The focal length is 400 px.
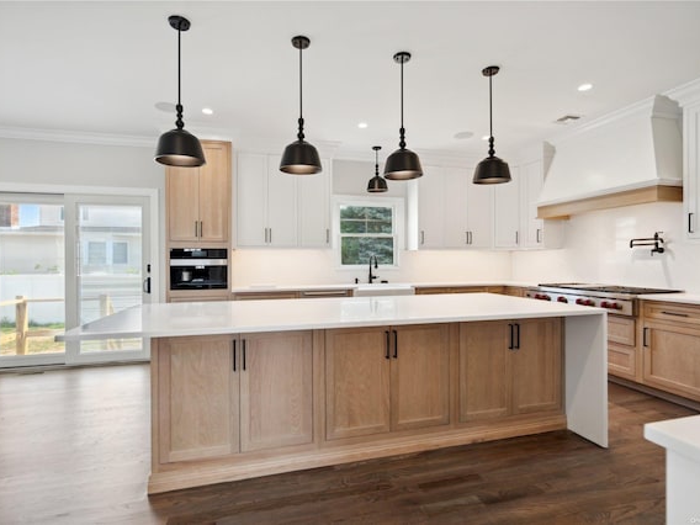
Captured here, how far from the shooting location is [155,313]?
256cm

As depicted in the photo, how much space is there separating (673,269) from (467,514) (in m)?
3.52

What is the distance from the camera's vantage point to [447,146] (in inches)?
205

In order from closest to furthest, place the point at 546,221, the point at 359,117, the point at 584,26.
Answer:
the point at 584,26 → the point at 359,117 → the point at 546,221

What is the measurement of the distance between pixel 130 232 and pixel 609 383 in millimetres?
5450

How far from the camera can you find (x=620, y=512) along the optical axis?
6.51ft

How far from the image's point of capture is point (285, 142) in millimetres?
4853

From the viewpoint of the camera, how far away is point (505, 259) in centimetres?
632

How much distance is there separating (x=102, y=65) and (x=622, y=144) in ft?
15.2

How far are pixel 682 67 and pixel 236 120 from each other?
3.83 meters

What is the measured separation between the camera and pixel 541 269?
5686mm

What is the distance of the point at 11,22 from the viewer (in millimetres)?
2388

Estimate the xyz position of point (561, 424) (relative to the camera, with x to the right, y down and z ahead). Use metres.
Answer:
(1.51, 1.16, 2.94)

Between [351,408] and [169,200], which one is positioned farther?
[169,200]

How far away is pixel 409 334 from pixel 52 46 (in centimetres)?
303

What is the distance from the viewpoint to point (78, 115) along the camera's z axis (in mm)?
3883

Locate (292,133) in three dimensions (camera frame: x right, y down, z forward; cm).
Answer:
(-66, -147, 460)

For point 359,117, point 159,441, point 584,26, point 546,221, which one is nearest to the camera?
point 159,441

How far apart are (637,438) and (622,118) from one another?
297 centimetres

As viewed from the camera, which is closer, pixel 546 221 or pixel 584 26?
pixel 584 26

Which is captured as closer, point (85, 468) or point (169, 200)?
point (85, 468)

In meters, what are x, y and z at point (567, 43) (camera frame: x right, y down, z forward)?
(1.46, -1.47, 2.76)

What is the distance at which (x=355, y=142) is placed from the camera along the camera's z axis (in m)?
5.02
